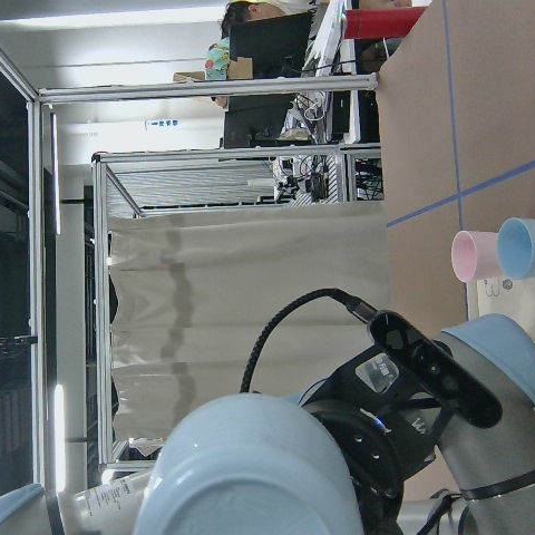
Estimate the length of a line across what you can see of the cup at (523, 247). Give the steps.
True span ≈ 7.1 cm
Endpoints: (523, 219), (523, 278)
Span in pixels = 278 - 219 = 59 px
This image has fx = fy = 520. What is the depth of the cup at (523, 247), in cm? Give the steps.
Distance = focal length · true span / span in pixels = 520 · 7.1 / 59 = 62.6 cm
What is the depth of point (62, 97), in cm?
138.4
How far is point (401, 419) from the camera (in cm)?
34.2
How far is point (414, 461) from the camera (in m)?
0.34
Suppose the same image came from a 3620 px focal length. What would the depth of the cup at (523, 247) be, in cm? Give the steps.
Distance = focal length · true span / span in pixels = 3620 · 7.1 / 59 = 435.6 cm
